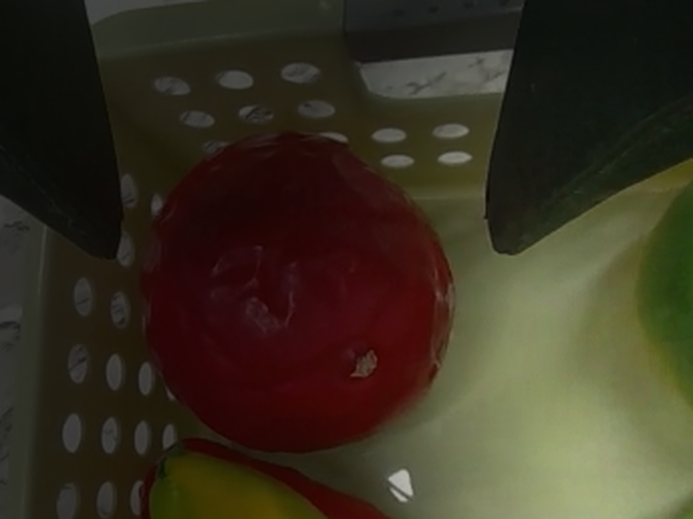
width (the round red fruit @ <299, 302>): 7 cm
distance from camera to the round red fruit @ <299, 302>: 15 cm
